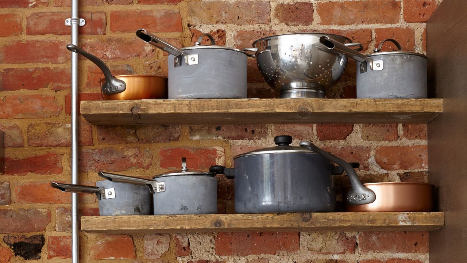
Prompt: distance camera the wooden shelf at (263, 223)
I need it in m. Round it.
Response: 1.85 meters

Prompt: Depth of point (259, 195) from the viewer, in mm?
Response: 1860 millimeters

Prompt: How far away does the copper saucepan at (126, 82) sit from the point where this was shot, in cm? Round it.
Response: 194 centimeters

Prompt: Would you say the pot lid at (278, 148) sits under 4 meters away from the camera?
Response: yes

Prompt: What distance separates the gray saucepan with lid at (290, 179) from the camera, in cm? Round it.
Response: 185 centimeters

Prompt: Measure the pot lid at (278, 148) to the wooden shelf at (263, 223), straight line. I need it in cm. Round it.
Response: 18 centimeters

